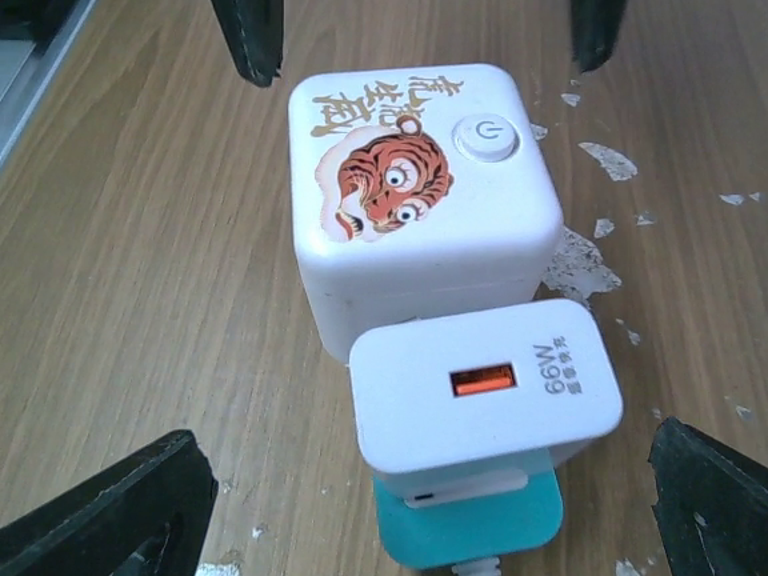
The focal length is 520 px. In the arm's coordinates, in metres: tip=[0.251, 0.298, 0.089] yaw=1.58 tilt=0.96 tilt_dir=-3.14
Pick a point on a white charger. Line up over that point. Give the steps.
White charger: at (428, 214)
Where the gripper would land: (431, 458)
Gap right in the image ≈ -0.001 m
Gap up in the image ≈ 0.044 m
Image right, in the arm's axes = (cos(yaw), sin(yaw)) = (cos(1.58), sin(1.58)) = (-0.009, 1.000)
Image up, in the arm's axes = (-sin(yaw), cos(yaw)) = (-1.000, -0.009)
Move = gap right × image right + gap up × image up = -0.001 × (-0.009, 1.000) + 0.044 × (-1.000, -0.009) = (-0.044, -0.001) m
Target = tip + move = (0.251, 0.298) + (-0.044, -0.001) = (0.207, 0.297) m
Distance to move = √((-0.044)² + (-0.001)²) = 0.044 m
Lined up before moving (within 0.02 m)? 0.044 ≥ 0.02, so no
